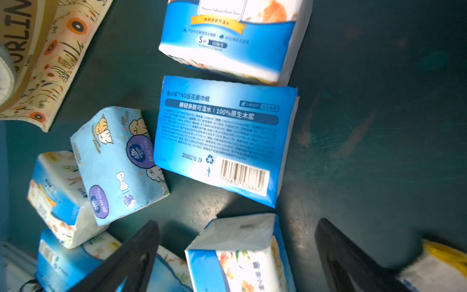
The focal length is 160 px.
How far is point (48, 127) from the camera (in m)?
0.371
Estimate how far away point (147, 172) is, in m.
0.229
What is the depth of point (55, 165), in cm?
26.6
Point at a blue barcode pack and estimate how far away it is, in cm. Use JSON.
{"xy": [222, 141], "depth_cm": 14.9}
